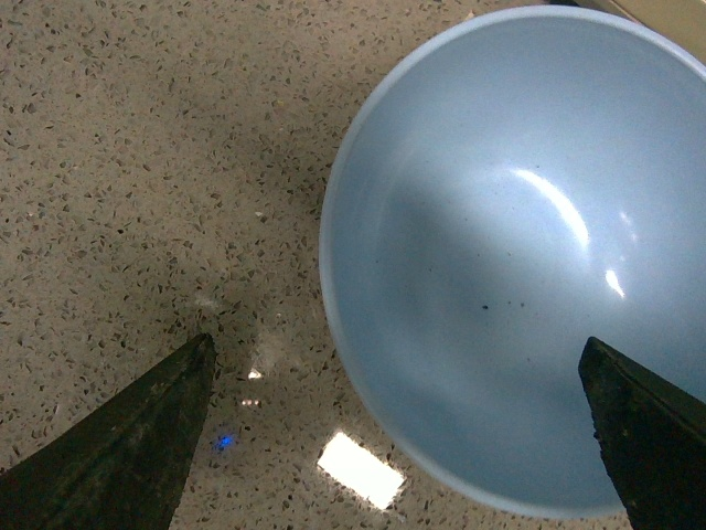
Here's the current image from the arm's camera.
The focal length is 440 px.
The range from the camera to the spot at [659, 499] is 3.0 inches.
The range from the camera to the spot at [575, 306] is 6.5 inches.
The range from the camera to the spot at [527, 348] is 6.5 inches.
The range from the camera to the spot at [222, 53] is 6.3 inches.
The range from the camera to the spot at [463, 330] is 6.4 inches.
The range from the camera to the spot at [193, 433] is 3.6 inches.
